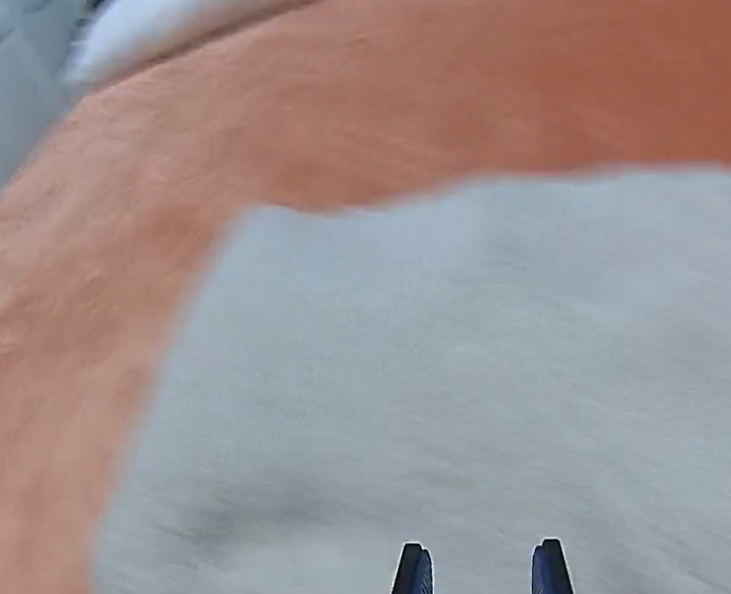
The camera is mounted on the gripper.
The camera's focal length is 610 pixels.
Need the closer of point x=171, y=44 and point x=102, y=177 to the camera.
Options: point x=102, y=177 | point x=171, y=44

point x=102, y=177

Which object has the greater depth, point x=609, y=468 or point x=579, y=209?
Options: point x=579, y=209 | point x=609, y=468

point x=579, y=209

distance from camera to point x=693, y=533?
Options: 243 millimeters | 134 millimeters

134 millimeters

